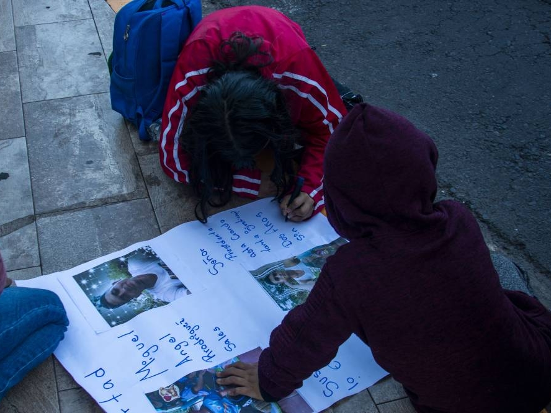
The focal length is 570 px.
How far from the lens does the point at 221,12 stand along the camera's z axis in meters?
1.90

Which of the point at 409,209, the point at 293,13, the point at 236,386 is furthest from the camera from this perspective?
the point at 293,13

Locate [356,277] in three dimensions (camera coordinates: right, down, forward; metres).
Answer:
(0.15, 0.13, 1.06)

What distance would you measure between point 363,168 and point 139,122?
139 centimetres

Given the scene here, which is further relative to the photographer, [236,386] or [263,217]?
[263,217]

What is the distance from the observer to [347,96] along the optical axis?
2.13 metres

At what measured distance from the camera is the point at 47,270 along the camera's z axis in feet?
5.45

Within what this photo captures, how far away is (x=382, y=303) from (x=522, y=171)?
1483 millimetres

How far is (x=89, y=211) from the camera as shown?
1.88 meters

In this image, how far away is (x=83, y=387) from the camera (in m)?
1.36

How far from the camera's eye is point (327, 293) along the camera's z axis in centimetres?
111

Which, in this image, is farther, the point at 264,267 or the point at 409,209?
the point at 264,267

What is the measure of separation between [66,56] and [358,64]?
4.58 feet

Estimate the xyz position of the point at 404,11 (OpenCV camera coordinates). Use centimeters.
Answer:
(74, -111, 330)

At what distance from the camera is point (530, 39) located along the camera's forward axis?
305cm

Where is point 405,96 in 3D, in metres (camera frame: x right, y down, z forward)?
(0.60, -0.50, 2.64)

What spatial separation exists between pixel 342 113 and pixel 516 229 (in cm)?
76

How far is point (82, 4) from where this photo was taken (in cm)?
308

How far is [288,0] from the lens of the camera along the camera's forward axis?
3.37 metres

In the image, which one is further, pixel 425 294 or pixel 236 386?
pixel 236 386

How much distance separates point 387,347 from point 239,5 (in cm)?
263

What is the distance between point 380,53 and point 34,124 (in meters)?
1.70

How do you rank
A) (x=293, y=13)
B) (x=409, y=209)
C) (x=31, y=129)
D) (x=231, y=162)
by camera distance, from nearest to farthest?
(x=409, y=209)
(x=231, y=162)
(x=31, y=129)
(x=293, y=13)
